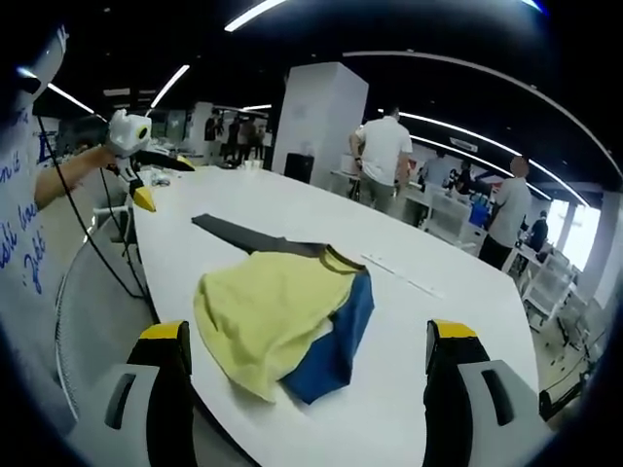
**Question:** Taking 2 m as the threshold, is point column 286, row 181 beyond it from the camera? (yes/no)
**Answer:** No.

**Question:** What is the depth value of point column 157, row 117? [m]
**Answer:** Approx. 4.05 m.

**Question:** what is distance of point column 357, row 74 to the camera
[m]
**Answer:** Approx. 2.64 m.

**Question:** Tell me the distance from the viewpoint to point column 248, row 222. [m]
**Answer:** Approx. 0.71 m.

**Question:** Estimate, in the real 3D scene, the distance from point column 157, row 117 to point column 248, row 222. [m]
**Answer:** Approx. 6.34 m.

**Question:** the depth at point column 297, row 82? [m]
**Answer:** Approx. 2.78 m.

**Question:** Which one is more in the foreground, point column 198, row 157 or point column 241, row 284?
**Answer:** Point column 241, row 284.

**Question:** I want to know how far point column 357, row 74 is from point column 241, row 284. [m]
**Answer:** Approx. 3.73 m.

